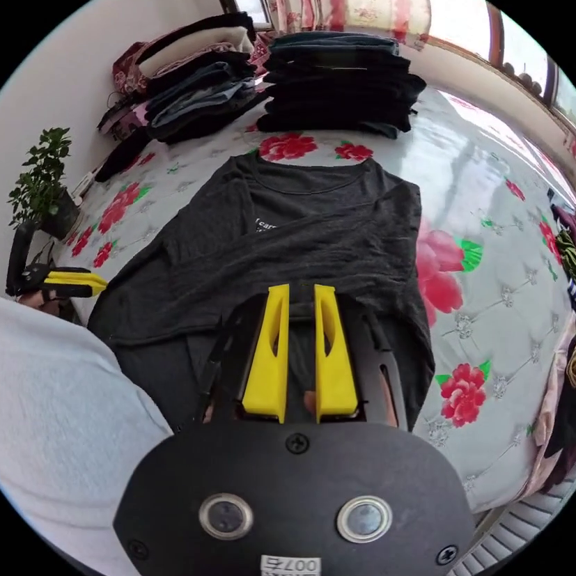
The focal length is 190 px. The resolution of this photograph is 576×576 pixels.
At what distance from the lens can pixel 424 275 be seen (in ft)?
0.799

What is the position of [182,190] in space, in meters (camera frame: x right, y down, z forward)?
(-0.271, -0.252, 0.427)

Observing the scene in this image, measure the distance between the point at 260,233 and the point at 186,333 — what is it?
0.192 metres

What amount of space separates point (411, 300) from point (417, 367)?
0.088 meters

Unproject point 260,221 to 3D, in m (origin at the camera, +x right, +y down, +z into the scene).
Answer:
(-0.047, -0.115, 0.328)

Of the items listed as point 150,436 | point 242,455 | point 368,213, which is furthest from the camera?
point 368,213

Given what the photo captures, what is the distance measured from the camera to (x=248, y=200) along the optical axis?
34.6 cm

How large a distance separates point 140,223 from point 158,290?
0.859 ft

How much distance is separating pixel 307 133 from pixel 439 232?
0.430m

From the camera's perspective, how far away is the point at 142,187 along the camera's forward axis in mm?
503

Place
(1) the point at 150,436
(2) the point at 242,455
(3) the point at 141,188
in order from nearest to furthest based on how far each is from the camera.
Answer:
(2) the point at 242,455
(1) the point at 150,436
(3) the point at 141,188

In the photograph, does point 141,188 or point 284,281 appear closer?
point 284,281

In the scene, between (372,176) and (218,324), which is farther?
(372,176)

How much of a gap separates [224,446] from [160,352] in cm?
28.6

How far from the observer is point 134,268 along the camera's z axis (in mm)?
333

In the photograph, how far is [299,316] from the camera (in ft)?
0.799

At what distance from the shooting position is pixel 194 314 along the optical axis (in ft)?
0.874

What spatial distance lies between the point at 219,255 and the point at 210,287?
5.6cm

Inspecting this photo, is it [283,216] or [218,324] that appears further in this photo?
[283,216]

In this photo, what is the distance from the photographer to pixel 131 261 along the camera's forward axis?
332 millimetres

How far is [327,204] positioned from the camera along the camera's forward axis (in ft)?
1.045

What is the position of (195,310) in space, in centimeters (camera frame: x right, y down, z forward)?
(-13.6, 3.3, 26.8)

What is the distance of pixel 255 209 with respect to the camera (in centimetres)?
34.0
